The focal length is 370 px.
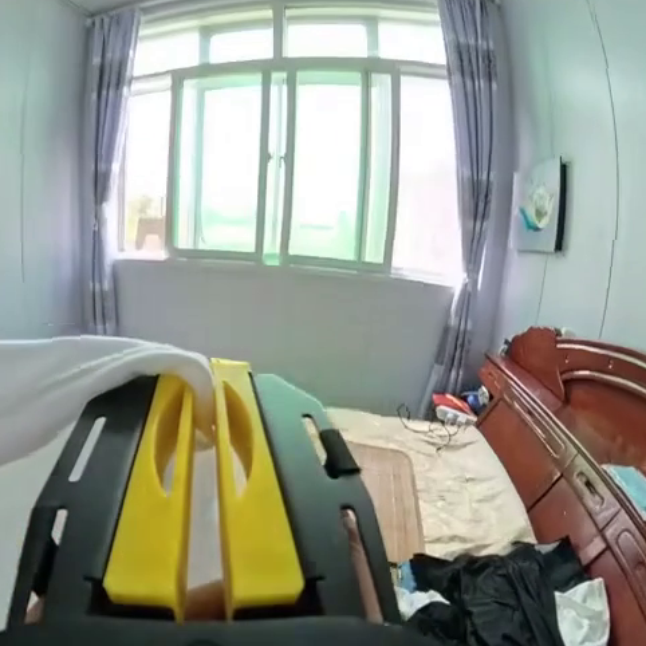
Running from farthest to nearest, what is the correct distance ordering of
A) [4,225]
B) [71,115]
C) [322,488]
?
1. [71,115]
2. [4,225]
3. [322,488]

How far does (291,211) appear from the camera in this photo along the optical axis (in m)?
2.393

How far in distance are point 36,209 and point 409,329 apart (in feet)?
8.399

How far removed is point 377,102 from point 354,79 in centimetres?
21.3

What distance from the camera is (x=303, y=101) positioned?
2.274m

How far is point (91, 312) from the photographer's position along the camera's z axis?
8.104ft

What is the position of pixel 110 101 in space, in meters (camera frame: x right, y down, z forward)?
(-1.405, -1.702, 2.189)

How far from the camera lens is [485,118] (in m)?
2.031

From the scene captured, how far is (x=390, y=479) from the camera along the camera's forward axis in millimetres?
1284

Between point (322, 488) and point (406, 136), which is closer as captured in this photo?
point (322, 488)

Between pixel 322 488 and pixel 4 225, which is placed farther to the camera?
pixel 4 225

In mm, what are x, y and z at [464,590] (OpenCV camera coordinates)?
(366, 574, 702)

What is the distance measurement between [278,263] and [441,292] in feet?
3.423

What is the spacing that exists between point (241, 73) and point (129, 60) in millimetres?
863

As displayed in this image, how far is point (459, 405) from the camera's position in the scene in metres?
1.941

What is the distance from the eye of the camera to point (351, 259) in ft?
7.918

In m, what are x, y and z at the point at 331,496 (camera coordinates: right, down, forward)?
(0.003, 0.036, 0.075)

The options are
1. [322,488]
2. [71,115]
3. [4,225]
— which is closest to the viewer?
[322,488]

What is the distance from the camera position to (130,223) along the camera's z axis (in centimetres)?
251.6

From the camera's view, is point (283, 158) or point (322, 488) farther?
point (283, 158)

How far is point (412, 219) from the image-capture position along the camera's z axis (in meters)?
2.342

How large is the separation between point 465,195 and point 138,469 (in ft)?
7.809

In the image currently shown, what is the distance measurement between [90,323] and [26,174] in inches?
48.39
